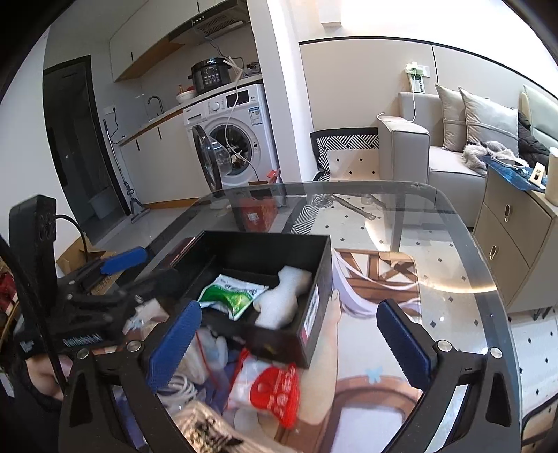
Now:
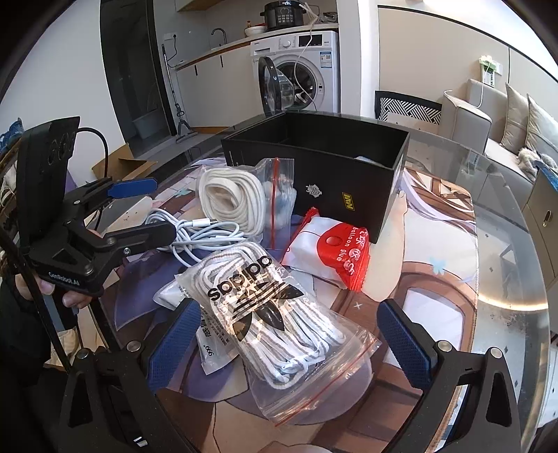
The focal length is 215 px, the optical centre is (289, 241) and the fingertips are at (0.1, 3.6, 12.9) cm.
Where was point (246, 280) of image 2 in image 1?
[201, 436]
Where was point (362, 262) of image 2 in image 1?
[292, 400]
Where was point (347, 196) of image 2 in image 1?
[267, 347]
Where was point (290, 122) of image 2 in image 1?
[210, 245]
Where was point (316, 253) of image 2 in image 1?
[250, 402]
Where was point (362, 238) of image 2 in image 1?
[287, 382]
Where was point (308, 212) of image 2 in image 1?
[241, 353]
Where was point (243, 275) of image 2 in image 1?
[198, 432]
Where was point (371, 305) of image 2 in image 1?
[309, 427]
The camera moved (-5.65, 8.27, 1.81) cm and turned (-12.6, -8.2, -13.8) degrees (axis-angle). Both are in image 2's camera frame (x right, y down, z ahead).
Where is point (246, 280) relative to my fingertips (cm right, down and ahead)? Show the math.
In image 1: (201, 436)
Lens distortion: too large to triangulate
Depth by eye: about 12.6 cm
Right of the camera = (x - centre x) * depth / focal length = (246 - 289) * 12.6 / 215 = -2.5 cm
Down from the camera = (y - centre y) * depth / focal length = (280 - 241) * 12.6 / 215 = 2.3 cm
Offset = (right, down, depth) - fingertips = (-2.5, 2.3, 12.6) - (0.1, 3.6, 12.9) = (-2.6, -1.3, -0.3) cm
Is that point where the fingertips would close? maybe
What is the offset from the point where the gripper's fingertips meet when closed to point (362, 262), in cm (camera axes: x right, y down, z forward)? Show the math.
In image 1: (292, 400)
Lens distortion: too large to triangulate
Depth by eye: about 14.6 cm
Right of the camera: about 5.2 cm
Down from the camera: about 1.5 cm
Offset = (right, down, depth) - fingertips = (5.2, 1.5, 14.6) - (0.1, 3.6, 12.9) = (5.1, -2.1, 1.7) cm
Is that point where the fingertips would close? no
